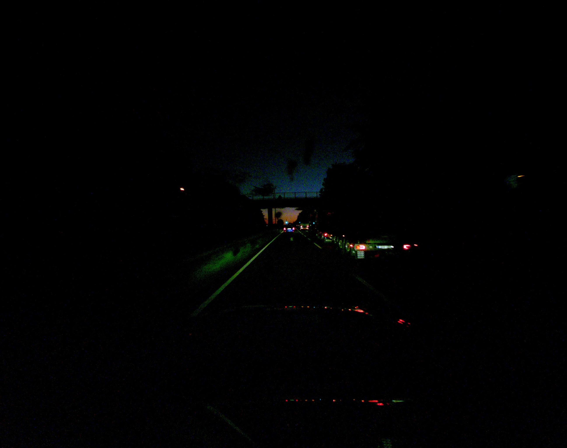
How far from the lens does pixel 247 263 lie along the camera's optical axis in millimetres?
8172

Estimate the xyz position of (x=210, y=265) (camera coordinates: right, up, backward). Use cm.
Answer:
(-210, -116, -583)

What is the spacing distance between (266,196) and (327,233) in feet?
74.5

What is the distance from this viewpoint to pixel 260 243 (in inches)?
590

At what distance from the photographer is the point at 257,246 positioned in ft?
44.7

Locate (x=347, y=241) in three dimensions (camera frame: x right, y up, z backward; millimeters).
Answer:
(2549, -793, -9050)

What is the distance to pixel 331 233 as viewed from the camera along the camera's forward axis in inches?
497

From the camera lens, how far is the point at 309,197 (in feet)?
116

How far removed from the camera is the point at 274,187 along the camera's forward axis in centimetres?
5513

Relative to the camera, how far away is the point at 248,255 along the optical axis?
399 inches

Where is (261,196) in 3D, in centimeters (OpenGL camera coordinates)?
(-445, 434, -3592)

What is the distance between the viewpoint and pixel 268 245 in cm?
1494

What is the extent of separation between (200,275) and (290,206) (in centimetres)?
3499

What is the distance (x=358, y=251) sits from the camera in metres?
7.84
